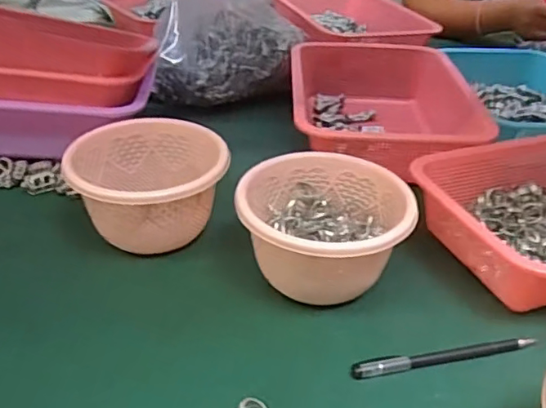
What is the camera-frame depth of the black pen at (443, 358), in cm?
43.4
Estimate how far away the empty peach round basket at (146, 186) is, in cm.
54.3
